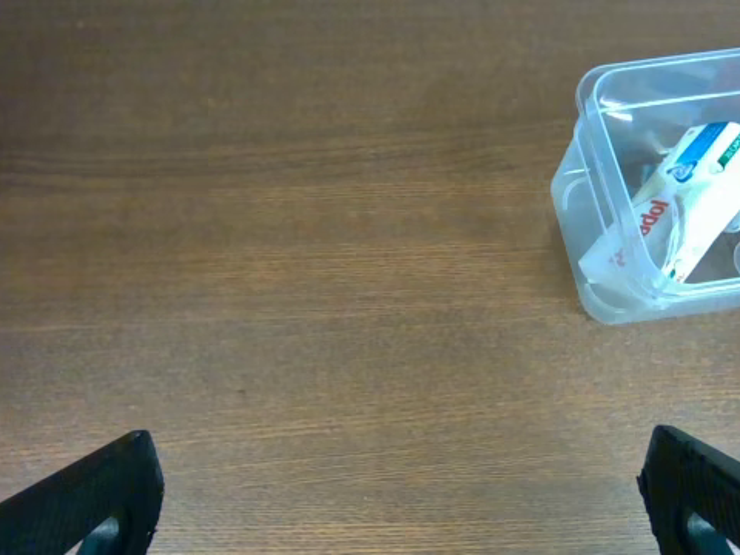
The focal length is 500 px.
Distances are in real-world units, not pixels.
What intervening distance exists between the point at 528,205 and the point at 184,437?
10.40 inches

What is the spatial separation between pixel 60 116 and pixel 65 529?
39.1cm

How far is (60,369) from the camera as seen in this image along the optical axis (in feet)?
1.047

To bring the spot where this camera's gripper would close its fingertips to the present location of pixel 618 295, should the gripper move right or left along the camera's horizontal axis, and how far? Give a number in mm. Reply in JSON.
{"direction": "right", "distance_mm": 137}

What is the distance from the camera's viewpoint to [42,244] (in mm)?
347

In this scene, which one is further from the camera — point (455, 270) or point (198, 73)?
point (198, 73)

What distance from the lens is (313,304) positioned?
32.4 centimetres

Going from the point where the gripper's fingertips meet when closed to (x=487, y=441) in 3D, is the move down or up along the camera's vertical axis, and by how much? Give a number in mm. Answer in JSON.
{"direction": "down", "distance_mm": 63}

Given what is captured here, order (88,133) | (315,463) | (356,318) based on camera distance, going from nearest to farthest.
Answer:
(315,463)
(356,318)
(88,133)

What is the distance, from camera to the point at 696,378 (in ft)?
0.973

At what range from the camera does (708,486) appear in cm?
7.2

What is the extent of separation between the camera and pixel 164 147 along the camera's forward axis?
1.211 ft

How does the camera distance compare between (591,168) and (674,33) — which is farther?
(674,33)

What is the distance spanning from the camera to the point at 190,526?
0.286 m

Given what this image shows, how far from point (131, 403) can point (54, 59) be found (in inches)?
10.91

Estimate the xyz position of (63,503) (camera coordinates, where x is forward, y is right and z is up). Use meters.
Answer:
(0.072, -0.042, -0.031)

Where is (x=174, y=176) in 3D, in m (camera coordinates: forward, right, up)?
(0.360, -0.135, 0.071)

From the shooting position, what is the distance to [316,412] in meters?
0.302

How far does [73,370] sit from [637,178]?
1.292 feet

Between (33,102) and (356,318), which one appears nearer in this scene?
(356,318)

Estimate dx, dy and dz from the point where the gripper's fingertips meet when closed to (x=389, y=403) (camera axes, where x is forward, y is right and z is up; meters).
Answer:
(0.207, 0.006, -0.042)

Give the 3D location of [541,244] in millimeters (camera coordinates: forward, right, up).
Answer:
(331, 116, 22)

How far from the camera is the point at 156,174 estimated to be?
361mm

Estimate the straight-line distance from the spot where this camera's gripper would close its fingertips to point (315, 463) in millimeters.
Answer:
214

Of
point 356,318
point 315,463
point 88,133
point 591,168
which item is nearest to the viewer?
point 591,168

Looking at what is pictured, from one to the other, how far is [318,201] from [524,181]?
0.145 metres

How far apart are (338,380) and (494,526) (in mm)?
123
